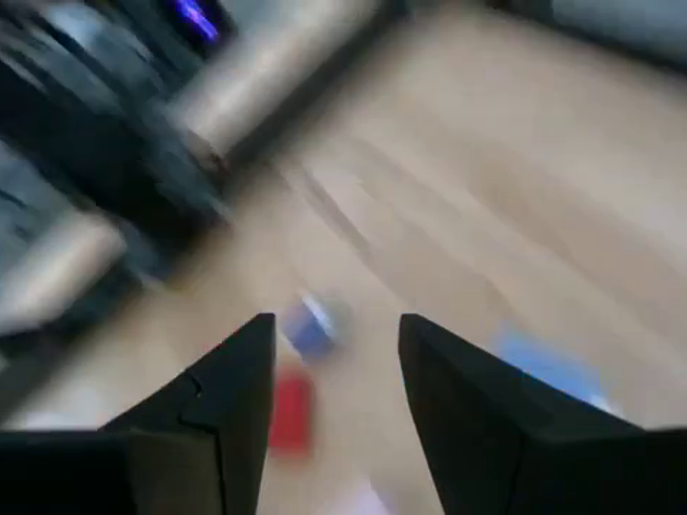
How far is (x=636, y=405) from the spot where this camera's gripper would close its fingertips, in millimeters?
242

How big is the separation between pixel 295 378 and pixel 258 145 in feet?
0.838

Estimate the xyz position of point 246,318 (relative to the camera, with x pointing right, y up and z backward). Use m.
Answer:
(-0.088, -0.055, -0.414)

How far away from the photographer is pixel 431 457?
9.1 centimetres

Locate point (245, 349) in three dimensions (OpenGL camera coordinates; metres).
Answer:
(-0.018, -0.017, -0.083)

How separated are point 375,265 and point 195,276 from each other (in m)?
0.195

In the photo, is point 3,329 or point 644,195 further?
point 3,329

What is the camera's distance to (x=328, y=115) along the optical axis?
48.0 cm

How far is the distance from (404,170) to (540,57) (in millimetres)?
144

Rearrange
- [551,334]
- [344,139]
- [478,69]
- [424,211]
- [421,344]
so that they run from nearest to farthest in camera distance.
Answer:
[421,344], [551,334], [424,211], [478,69], [344,139]

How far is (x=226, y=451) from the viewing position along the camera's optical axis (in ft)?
0.203

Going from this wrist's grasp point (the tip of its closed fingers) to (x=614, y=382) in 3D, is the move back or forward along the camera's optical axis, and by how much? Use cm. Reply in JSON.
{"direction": "forward", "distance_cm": 17.5}

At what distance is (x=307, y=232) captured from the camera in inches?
16.82

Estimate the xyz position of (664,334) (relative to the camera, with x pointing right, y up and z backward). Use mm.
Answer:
(184, -44, -285)

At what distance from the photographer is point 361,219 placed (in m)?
0.408

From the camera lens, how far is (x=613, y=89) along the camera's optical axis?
1.188ft

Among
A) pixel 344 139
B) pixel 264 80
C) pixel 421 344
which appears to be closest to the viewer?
pixel 421 344

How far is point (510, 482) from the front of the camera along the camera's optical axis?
0.211ft

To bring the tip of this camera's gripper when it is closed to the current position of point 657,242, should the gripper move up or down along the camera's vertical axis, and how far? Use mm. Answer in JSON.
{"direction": "up", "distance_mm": 27}

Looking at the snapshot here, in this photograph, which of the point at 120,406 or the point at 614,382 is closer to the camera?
the point at 614,382

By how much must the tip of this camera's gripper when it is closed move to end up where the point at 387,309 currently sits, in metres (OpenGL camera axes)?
(0.033, -0.022, -0.253)

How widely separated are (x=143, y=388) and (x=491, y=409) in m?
0.432

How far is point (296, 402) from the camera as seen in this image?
1.130 ft

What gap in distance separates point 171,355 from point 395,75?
0.350 meters

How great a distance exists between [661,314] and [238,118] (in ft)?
1.450

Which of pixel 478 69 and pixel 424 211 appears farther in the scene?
pixel 478 69

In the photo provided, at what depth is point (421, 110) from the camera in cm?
43.1
